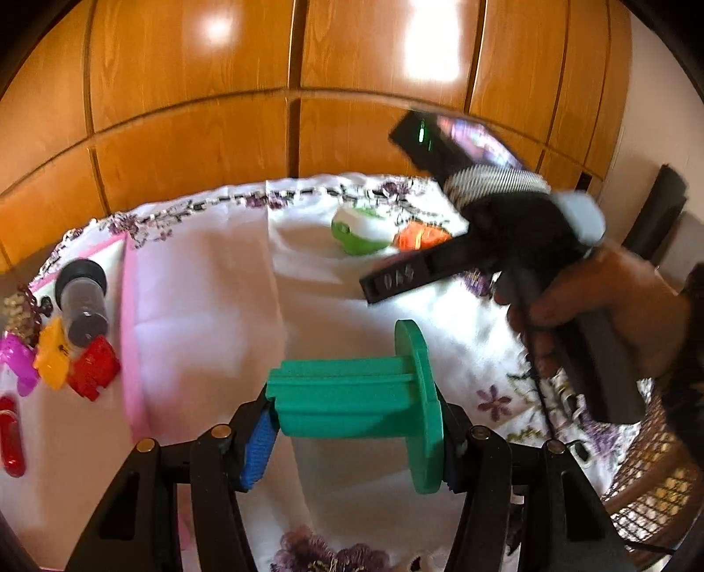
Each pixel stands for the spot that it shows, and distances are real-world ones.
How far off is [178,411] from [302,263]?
16.9 centimetres

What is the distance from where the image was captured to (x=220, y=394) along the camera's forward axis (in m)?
0.14

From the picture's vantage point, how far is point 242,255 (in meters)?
0.25

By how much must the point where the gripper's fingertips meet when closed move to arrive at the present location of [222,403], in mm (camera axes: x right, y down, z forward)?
(-76, 23, 11)

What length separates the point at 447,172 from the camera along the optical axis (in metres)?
0.12

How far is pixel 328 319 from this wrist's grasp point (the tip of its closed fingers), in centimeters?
7.9

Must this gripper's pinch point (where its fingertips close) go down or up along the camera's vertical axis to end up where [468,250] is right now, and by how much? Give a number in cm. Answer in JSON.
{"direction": "up", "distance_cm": 6.1}

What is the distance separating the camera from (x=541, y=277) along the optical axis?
10.4 cm

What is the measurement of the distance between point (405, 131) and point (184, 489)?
0.755 ft

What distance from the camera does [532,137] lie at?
552mm

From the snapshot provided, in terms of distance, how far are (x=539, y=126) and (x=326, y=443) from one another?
0.94 metres

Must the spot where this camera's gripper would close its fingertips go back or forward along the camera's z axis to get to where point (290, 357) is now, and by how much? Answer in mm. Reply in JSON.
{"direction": "forward", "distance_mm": 43}

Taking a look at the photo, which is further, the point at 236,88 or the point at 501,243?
the point at 236,88

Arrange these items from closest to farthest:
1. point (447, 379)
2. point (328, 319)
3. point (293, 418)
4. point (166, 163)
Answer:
point (293, 418) → point (447, 379) → point (328, 319) → point (166, 163)

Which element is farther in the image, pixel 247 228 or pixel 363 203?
pixel 363 203

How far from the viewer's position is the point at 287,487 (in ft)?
0.37

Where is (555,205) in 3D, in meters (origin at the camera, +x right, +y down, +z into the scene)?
(0.078, -0.039, 0.075)

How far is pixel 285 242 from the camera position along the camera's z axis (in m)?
0.27

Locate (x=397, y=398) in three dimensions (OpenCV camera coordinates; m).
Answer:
(0.016, 0.031, 0.088)

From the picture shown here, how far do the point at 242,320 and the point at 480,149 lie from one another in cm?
19.3

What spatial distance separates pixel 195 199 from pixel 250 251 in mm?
199

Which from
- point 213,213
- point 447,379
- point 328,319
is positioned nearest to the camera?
point 447,379

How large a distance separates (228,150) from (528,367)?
20.60 inches

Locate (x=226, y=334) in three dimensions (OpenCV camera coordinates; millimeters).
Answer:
(-88, 20, 180)

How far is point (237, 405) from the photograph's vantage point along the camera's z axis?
14.3 centimetres

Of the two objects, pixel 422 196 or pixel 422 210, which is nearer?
pixel 422 210

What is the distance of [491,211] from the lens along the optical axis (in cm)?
10.0
